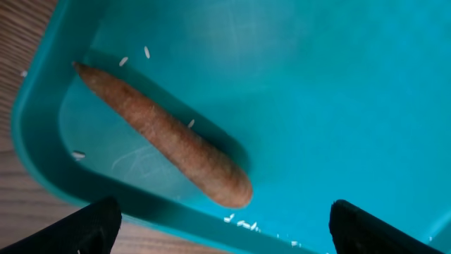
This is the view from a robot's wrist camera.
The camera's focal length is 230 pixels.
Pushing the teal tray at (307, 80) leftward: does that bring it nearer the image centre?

yes

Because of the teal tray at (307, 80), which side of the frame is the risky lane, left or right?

right

